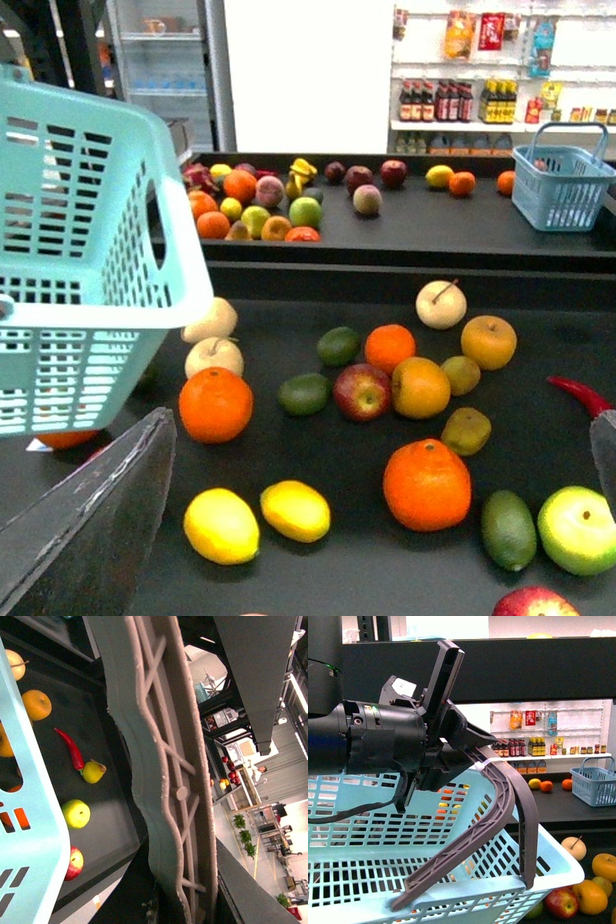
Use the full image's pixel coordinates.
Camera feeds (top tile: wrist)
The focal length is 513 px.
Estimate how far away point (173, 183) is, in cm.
43.4
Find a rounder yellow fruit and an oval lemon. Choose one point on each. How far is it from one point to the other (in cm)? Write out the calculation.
Rounder yellow fruit: at (221, 524), depth ≈ 51.5 cm
Oval lemon: at (296, 508), depth ≈ 54.3 cm
Gap in the image plane ≈ 7.3 cm
Depth gap = 54.3 - 51.5 = 2.8 cm
Total distance = √(gap in the image plane² + depth gap²) = √(7.3² + 2.8²) = 7.8 cm
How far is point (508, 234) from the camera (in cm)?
123.8
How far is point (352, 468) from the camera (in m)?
0.635
